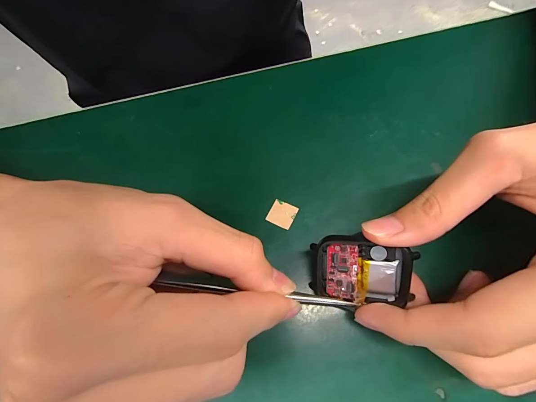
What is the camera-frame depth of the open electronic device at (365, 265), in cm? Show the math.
Opposite edges: (311, 261), (411, 275)
Real span parallel to the image plane ≈ 5.0 cm
Apparent span = √((411 - 311)² + (275 - 261)²) = 101 px
Focal length ≈ 270 px
Depth = focal length · real span / apparent span = 270 · 5.0 / 101 = 13.4 cm
